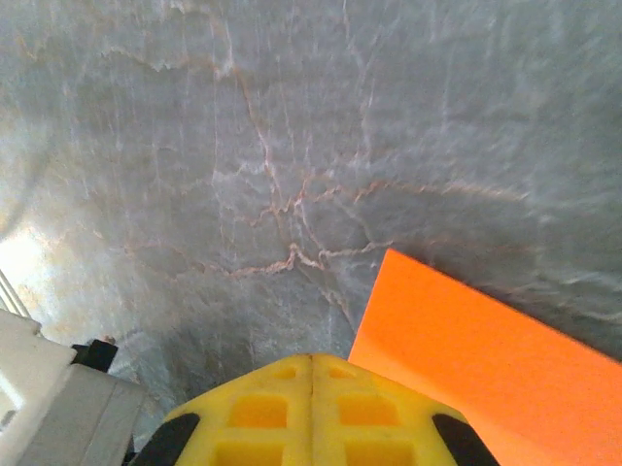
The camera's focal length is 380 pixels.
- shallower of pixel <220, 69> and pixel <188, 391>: Pixel <220, 69>.
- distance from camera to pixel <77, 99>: 0.213 metres.
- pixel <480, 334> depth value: 0.083 metres.
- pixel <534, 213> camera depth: 0.076 metres.
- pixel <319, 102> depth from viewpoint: 0.105 metres.
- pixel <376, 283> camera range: 0.099 metres.
